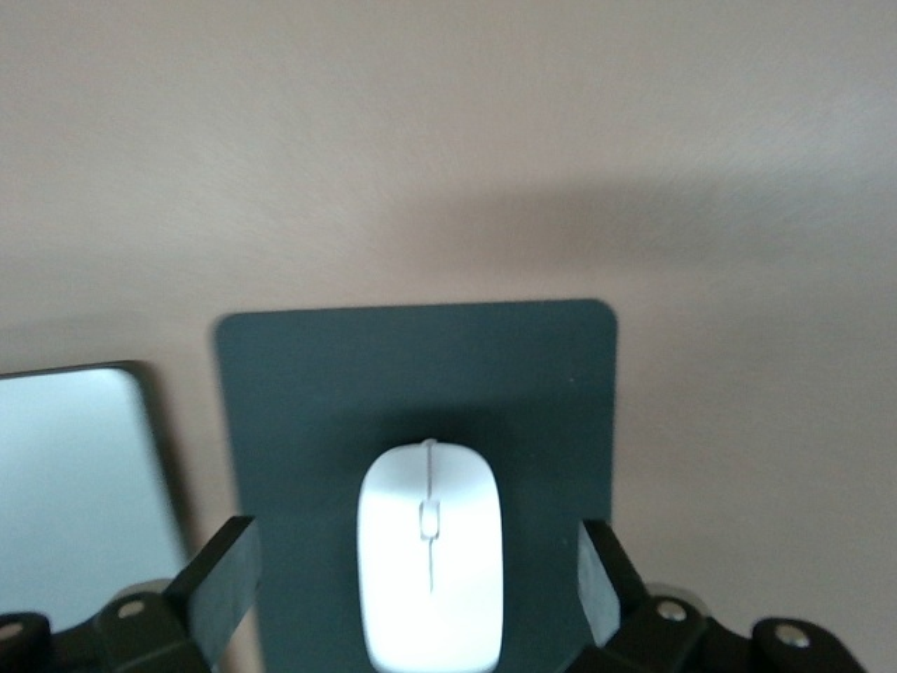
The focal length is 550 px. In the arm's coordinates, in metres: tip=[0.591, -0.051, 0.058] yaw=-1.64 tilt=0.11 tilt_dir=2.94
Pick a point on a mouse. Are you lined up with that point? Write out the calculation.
Mouse: at (429, 550)
Going straight down, the gripper lands at: (427, 481)
Gap right in the image ≈ 0.000 m
Gap up in the image ≈ -0.029 m
Image right, in the arm's axes = (cos(yaw), sin(yaw)) = (cos(-1.64), sin(-1.64)) = (-0.069, -0.998)
Image up, in the arm's axes = (-sin(yaw), cos(yaw)) = (0.998, -0.069)
Move = gap right × image right + gap up × image up = 0.000 × (-0.069, -0.998) + (-0.029) × (0.998, -0.069) = (-0.029, 0.002) m
New position = tip + move = (0.591, -0.051) + (-0.029, 0.002) = (0.562, -0.049) m
Length of the move = √((-0.029)² + 0.002²) = 0.029 m
Lined up (within 0.02 m)? 0.029 ≥ 0.02, so no
